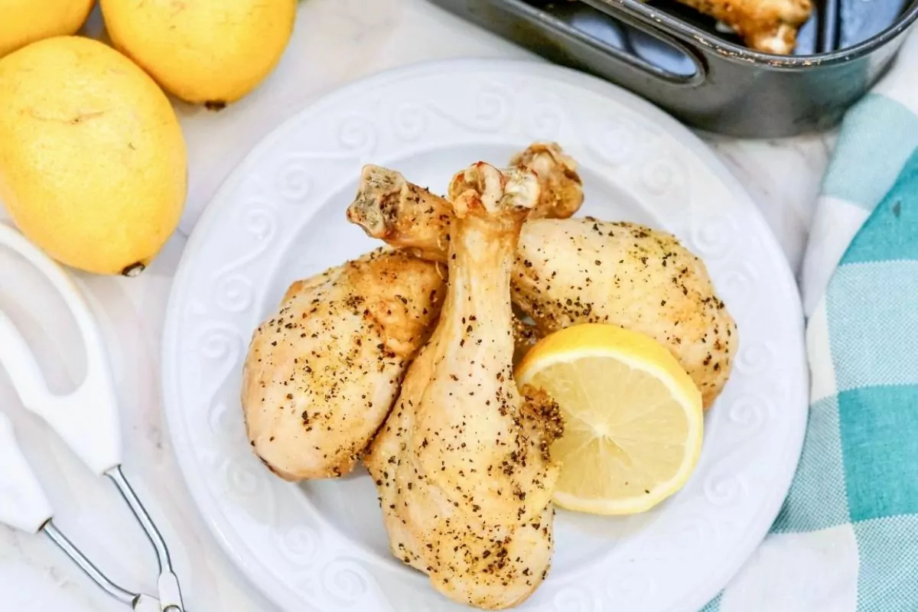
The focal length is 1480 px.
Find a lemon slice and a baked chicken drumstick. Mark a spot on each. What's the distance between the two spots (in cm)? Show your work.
Lemon slice: at (616, 418), depth ≈ 47.3 cm
Baked chicken drumstick: at (579, 274), depth ≈ 47.2 cm
Gap in the image plane ≈ 4.8 cm
Depth gap = 47.3 − 47.2 = 0.1 cm
Straight-line distance = √(gap in the image plane² + depth gap²) = √(4.8² + 0.1²) = 4.8 cm
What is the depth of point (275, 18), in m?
0.493
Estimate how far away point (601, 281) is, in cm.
47.1
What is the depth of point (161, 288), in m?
0.525
